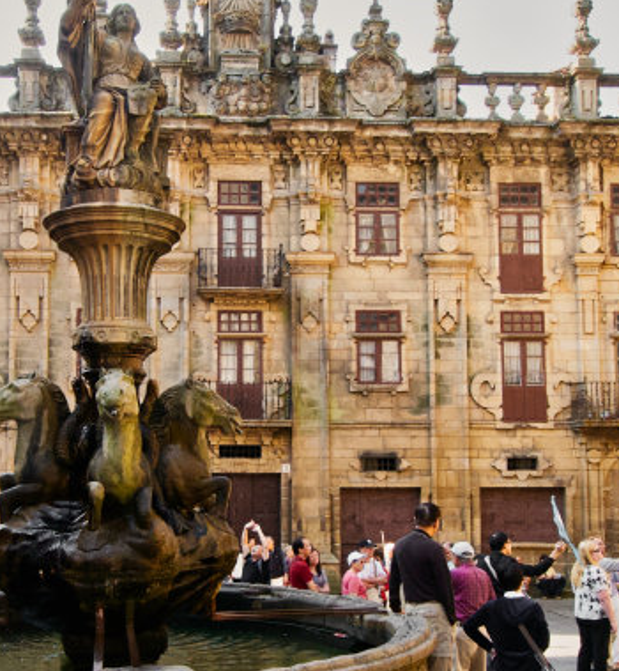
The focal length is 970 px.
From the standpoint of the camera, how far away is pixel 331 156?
84.7 feet

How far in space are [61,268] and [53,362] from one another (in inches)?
97.0

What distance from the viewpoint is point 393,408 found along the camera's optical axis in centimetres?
2520

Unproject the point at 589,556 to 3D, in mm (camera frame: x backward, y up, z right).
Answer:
(-10387, -2322, 2926)

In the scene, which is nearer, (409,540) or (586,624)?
(409,540)

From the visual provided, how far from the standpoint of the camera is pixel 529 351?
2587 centimetres

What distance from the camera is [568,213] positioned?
86.9ft

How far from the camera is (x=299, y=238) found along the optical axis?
83.2 ft

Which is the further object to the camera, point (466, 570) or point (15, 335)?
point (15, 335)

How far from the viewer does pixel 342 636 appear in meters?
8.59

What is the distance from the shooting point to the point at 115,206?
24.6ft

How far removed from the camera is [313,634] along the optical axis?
890 centimetres

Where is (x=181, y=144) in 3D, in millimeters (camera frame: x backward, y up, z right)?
(-25097, 4978, -3349)

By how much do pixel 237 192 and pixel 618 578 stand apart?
1553 cm

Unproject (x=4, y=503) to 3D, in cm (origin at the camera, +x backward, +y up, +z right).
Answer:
(-682, -122, -221)

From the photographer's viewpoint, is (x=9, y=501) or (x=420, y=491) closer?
(x=9, y=501)

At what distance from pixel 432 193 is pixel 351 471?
763 cm

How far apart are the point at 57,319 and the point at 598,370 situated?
46.2 ft

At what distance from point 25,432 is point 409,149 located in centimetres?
2025

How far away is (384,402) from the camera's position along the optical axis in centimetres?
2520

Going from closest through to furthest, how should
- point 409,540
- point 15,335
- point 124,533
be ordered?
1. point 124,533
2. point 409,540
3. point 15,335

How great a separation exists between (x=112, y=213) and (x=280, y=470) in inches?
695

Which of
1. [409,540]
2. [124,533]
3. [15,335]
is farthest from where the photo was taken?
[15,335]
